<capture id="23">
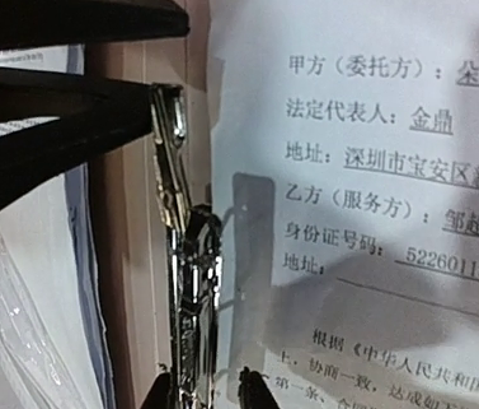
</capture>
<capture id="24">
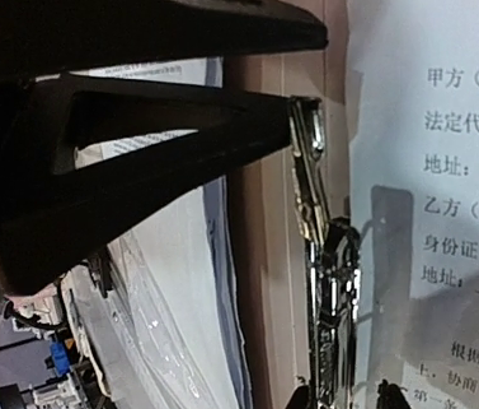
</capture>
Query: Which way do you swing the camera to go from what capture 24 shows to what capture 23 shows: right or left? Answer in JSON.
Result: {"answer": "right"}
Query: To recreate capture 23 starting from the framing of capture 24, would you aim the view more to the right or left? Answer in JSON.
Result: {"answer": "right"}
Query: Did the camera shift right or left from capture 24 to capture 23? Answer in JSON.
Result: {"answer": "right"}
